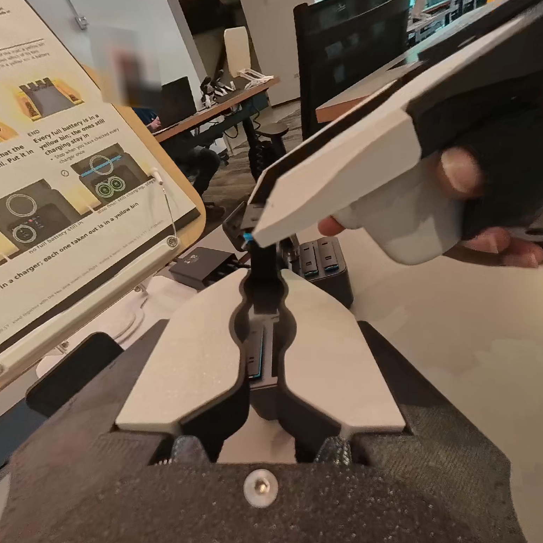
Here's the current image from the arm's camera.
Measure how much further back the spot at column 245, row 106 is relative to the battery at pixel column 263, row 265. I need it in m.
1.866 m, approximately.
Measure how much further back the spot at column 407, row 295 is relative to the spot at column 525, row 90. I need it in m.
0.203 m, approximately.
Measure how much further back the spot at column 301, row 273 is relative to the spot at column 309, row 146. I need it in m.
0.144 m, approximately.
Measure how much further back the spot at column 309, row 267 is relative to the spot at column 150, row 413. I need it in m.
0.219 m, approximately.
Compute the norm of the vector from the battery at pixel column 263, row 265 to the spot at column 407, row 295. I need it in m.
Approximately 0.219 m.
